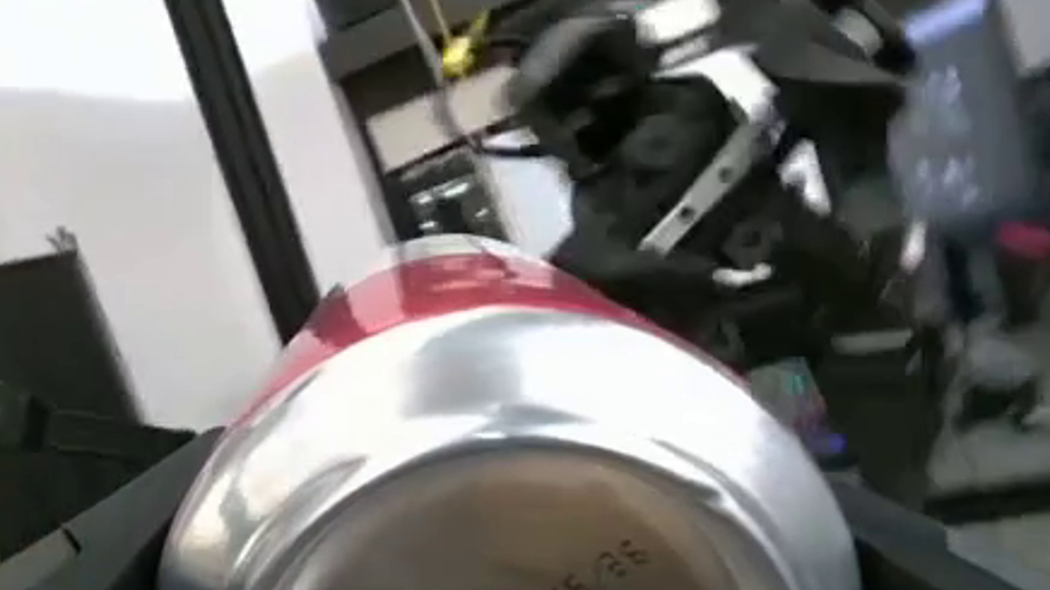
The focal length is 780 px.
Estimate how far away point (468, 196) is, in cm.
362.3
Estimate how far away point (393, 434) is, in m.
0.07
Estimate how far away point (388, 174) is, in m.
3.74
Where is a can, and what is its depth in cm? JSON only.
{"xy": [509, 564], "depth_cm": 7.0}
